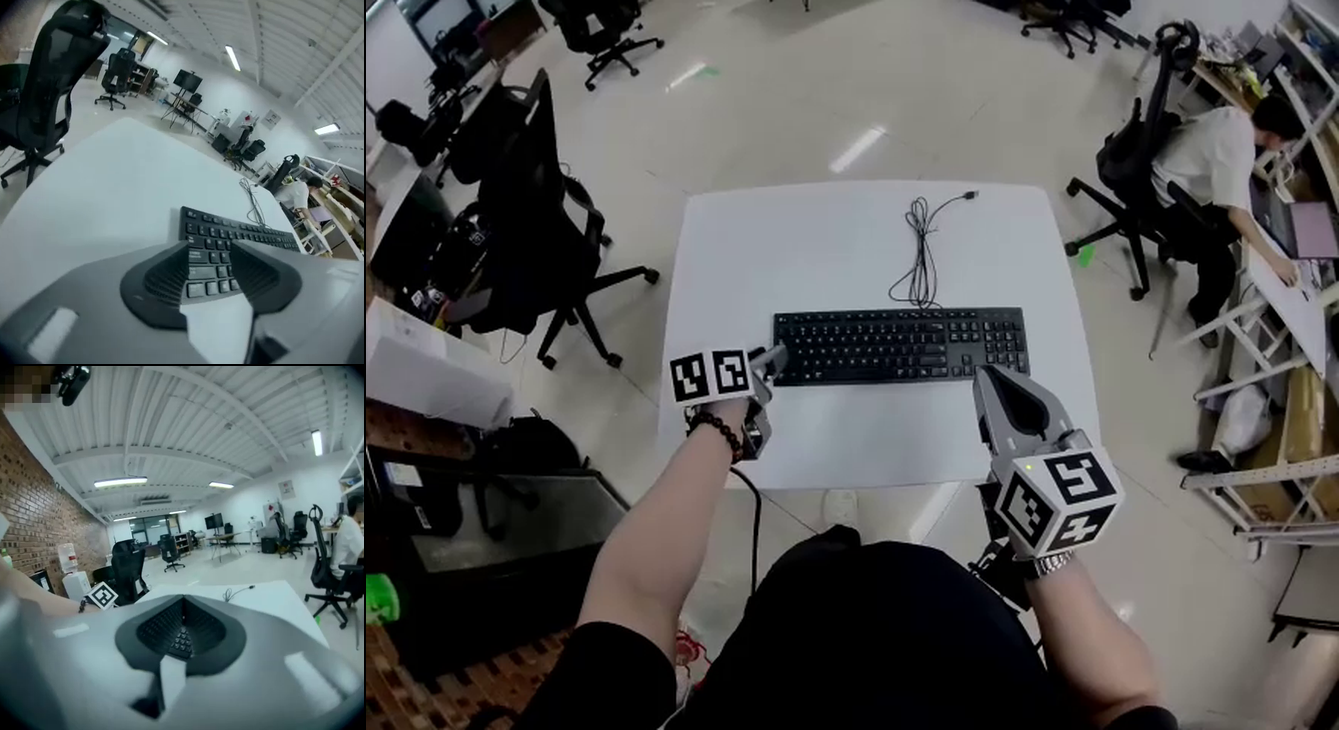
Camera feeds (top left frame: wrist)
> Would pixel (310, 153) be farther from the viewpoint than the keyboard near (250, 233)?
Yes.
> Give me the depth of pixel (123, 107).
2.21 m.
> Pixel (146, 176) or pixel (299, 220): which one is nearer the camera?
Pixel (146, 176).
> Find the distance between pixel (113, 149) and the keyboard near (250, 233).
0.34 m.
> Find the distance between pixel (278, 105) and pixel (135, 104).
4.23 m.
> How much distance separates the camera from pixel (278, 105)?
2.54 m.
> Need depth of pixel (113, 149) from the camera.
0.24 m.
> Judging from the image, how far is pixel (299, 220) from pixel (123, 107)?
3.93 m.
